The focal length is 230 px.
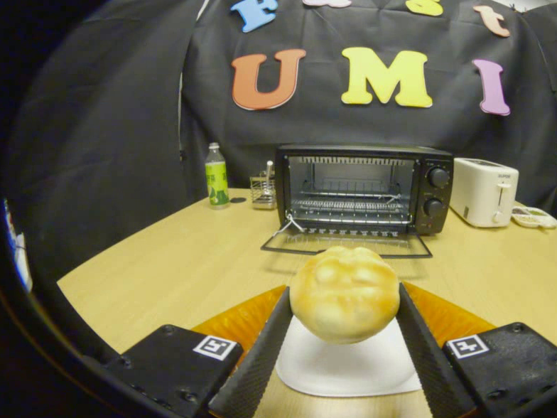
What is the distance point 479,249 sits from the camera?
1.003 feet

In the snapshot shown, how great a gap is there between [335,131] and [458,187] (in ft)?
1.58

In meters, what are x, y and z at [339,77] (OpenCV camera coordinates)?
(0.195, -0.568, 0.706)

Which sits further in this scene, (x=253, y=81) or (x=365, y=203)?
(x=253, y=81)

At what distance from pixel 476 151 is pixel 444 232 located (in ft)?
1.77

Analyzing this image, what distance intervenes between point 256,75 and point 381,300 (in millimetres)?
971

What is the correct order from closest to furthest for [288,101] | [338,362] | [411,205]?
[338,362], [411,205], [288,101]

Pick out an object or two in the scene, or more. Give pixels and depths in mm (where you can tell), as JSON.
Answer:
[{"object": "round golden-brown bread bun", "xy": [344, 293], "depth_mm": 111}, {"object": "black toaster oven", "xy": [364, 190], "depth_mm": 609}, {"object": "light wooden table", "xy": [182, 265], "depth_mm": 380}, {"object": "white square plate", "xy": [346, 371]}]

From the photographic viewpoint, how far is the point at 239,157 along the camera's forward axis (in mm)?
897

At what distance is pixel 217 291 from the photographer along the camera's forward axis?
0.31m

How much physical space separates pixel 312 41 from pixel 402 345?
108.8 centimetres

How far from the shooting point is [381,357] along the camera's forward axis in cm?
16.8

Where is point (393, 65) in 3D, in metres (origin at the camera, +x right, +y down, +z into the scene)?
(0.394, -0.640, 0.625)

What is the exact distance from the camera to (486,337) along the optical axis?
45 millimetres

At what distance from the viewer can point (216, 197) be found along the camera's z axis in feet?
2.13

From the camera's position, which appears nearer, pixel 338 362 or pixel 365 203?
pixel 338 362

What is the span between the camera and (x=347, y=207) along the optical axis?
0.50 meters

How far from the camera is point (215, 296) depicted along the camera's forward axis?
0.30 metres
